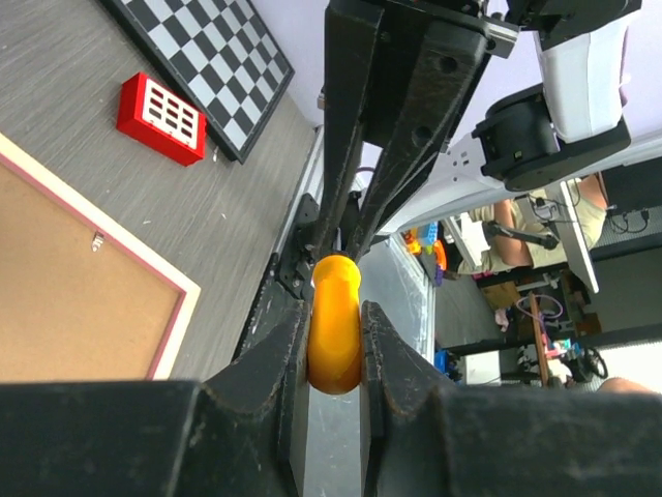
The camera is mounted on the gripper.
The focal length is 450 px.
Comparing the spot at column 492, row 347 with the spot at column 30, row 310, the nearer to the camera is the spot at column 30, row 310.
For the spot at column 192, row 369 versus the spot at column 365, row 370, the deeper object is the spot at column 192, row 369.
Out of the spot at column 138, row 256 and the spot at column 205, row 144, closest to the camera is the spot at column 138, row 256.
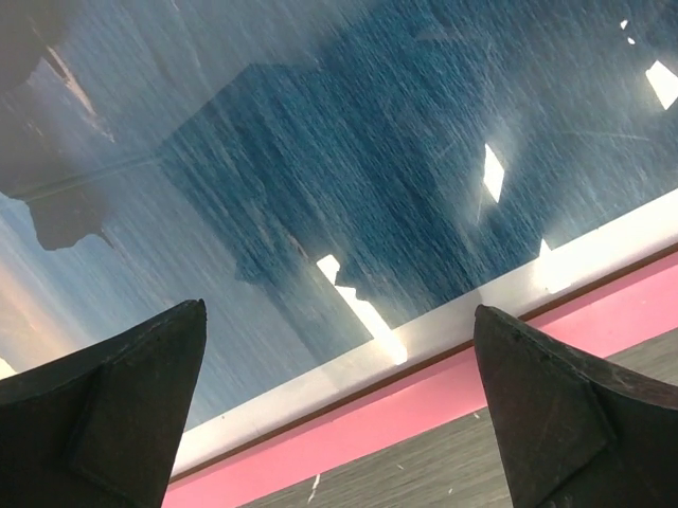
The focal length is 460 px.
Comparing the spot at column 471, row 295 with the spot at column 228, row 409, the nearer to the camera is the spot at column 471, row 295.
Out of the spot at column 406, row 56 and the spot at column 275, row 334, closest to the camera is the spot at column 406, row 56.
